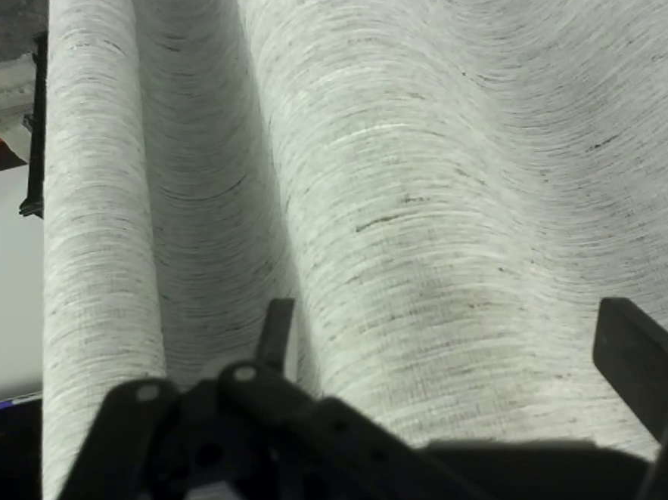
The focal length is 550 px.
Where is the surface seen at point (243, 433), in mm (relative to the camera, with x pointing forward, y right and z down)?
(113, -18, 37)

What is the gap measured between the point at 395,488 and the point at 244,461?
50 millimetres

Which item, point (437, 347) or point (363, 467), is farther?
point (437, 347)

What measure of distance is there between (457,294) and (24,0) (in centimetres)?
182.5

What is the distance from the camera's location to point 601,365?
0.156 meters

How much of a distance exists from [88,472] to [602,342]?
132 millimetres

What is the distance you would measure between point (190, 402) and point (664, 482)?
0.084 m

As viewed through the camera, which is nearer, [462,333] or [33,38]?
[462,333]

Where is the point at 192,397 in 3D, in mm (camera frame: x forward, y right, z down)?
(115, -29, 31)

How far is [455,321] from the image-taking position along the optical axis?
0.674ft

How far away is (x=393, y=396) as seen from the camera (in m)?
0.195

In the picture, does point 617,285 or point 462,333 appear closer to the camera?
point 462,333

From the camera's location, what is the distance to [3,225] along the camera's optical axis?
5.888 ft

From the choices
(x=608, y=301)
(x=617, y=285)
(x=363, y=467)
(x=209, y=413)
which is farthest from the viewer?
(x=617, y=285)

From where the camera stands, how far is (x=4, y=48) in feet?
5.557

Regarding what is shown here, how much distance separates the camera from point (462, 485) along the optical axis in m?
0.076

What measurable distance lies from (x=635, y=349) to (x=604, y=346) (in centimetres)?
1.7

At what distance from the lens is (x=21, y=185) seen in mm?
1859

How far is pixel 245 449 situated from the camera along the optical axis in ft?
0.383

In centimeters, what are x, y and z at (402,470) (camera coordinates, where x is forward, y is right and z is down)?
(8.1, 1.0, 3.2)

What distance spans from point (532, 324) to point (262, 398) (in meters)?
0.146

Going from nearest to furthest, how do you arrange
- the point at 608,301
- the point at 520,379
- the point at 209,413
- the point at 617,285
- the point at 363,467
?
the point at 363,467 → the point at 209,413 → the point at 608,301 → the point at 520,379 → the point at 617,285

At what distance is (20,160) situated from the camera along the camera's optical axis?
1.911 metres
